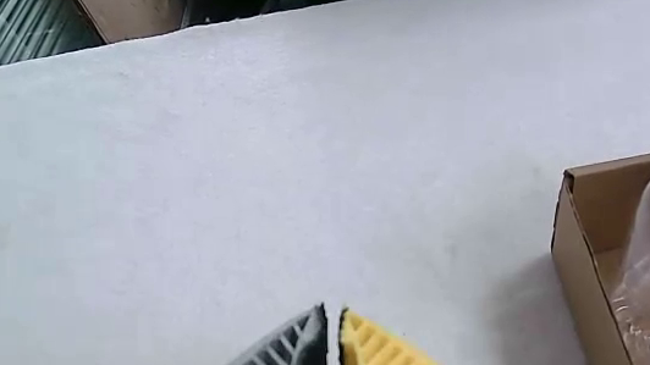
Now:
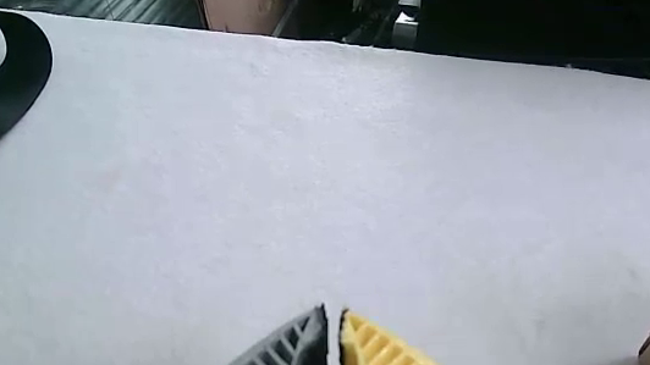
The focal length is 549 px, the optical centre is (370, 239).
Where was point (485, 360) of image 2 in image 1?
[404, 301]
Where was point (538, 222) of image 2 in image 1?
[435, 147]
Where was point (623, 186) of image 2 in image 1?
[513, 84]
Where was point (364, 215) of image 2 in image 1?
[262, 192]
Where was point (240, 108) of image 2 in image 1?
[118, 121]
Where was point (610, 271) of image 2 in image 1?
[513, 175]
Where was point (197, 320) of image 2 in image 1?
[114, 348]
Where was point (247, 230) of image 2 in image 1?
[147, 243]
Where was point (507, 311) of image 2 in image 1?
[418, 246]
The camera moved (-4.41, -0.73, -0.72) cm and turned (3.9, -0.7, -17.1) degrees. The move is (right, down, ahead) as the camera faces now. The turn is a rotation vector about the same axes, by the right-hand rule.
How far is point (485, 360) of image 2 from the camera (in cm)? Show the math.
In image 1: (404, 301)
Lens distortion: small
Without the rotation = (404, 301) rotated by (-3.9, 0.7, 17.1) degrees = (385, 347)
Shift in x = 385 - 485 = -100 px
Pixels from centre = 385 - 370 = 15 px
Depth = (focal length · move right - pixels from centre · move ahead) / shift = (549 · (-4.41) - 15 · (-0.72)) / (-100) = (-2421.09 - (-10.8)) / (-100) = -2410.29 / (-100) = 24.1 cm
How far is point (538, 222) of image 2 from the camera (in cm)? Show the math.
In image 1: (435, 147)
Lens distortion: small
Without the rotation = (435, 147) rotated by (-3.9, 0.7, 17.1) degrees = (460, 208)
Shift in x = 460 - 538 = -78 px
Pixels from centre = 460 - 370 = 90 px
Depth = (focal length · move right - pixels from centre · move ahead) / shift = (549 · (-4.41) - 90 · (-0.72)) / (-78) = (-2421.09 - (-64.8)) / (-78) = -2356.29 / (-78) = 30.2 cm
